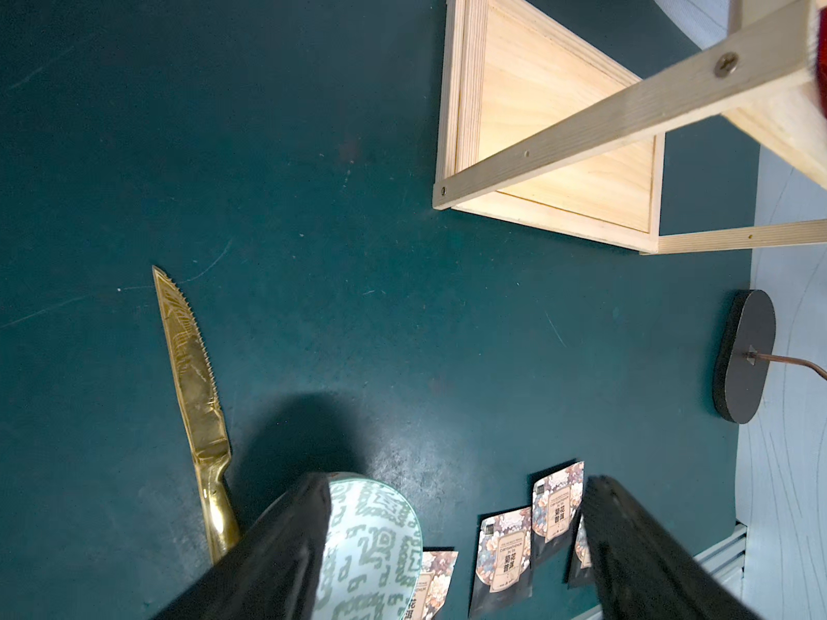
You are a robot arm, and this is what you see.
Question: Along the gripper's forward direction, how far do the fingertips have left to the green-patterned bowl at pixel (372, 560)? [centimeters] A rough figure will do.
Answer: About 8 cm along the axis.

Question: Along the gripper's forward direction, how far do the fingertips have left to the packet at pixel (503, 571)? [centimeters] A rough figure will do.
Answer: About 13 cm along the axis.

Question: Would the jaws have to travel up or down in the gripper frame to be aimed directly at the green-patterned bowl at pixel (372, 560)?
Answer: Move down.

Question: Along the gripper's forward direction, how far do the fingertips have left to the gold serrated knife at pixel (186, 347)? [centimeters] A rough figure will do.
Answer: About 11 cm along the axis.

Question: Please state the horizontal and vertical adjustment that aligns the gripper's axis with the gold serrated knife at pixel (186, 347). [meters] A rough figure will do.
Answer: The gripper should go 0.16 m left and 0.03 m down.

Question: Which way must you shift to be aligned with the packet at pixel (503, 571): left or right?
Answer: My answer: right.

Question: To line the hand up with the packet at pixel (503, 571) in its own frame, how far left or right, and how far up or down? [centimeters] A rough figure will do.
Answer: The alignment correction needed for the packet at pixel (503, 571) in the gripper's frame is 4 cm right and 29 cm down.

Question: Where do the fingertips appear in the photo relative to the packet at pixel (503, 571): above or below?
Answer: In the photo, the fingertips are above the packet at pixel (503, 571).

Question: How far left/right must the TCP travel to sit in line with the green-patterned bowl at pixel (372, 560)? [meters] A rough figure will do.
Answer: Best guess: 0.06 m left.

